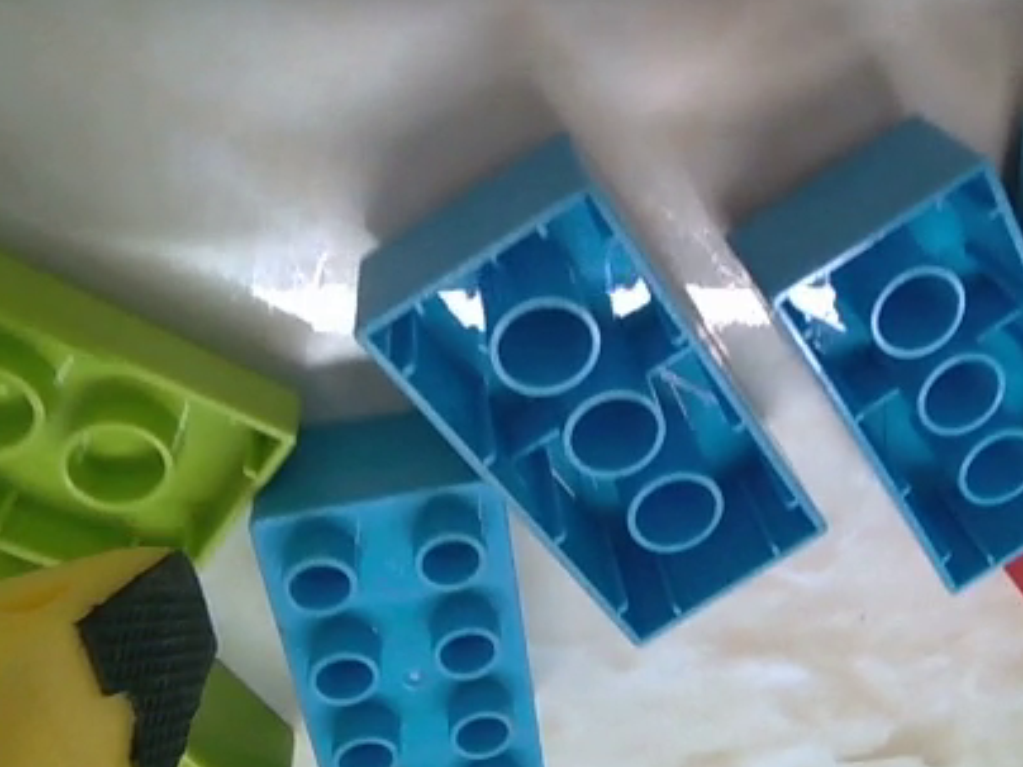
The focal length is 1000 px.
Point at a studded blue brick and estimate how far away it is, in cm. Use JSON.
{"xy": [398, 651], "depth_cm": 13.6}
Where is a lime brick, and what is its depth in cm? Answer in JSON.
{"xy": [39, 396], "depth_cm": 11.5}
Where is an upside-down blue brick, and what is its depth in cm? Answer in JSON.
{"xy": [596, 431], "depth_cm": 12.8}
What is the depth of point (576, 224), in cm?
12.6
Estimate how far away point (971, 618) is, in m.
0.188
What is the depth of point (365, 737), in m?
0.134
